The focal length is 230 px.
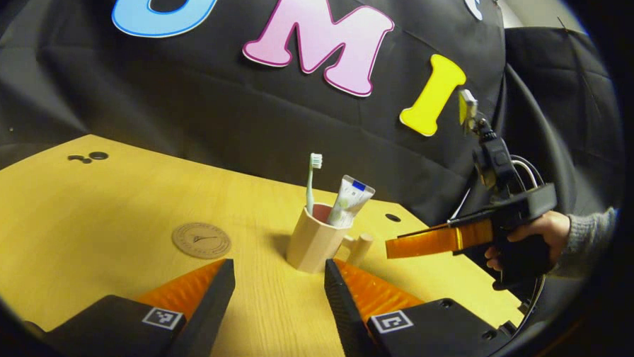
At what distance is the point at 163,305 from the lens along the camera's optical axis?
75 mm

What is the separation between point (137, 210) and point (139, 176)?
13.5 cm

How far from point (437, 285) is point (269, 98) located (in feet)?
2.010

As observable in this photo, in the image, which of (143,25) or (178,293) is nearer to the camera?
(178,293)

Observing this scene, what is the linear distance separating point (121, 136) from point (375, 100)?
0.721 metres

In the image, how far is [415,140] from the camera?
692 mm

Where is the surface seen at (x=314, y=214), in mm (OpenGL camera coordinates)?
(-3, -63, -340)

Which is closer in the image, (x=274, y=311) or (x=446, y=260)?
(x=274, y=311)

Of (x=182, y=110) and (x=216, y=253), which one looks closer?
(x=216, y=253)

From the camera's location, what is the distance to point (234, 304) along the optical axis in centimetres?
20.5

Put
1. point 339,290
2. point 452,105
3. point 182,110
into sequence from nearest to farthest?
point 339,290 < point 182,110 < point 452,105

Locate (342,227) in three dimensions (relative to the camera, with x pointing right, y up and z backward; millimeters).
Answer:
(36, -74, -295)

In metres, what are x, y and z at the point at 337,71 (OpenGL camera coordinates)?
(0.061, 0.301, -0.507)

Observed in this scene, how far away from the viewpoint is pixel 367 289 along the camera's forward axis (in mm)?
114

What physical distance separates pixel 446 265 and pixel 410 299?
1.655ft

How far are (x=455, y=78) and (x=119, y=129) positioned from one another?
106.6 cm

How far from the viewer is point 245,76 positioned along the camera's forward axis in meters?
0.455

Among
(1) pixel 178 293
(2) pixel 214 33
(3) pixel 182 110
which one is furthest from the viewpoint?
(3) pixel 182 110

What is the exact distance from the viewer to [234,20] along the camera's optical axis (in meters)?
0.368

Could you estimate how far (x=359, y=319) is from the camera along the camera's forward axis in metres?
0.085

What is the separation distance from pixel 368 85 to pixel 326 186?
0.354 m

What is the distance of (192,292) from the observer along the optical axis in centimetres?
9.4

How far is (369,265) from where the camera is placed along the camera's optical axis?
0.392 m
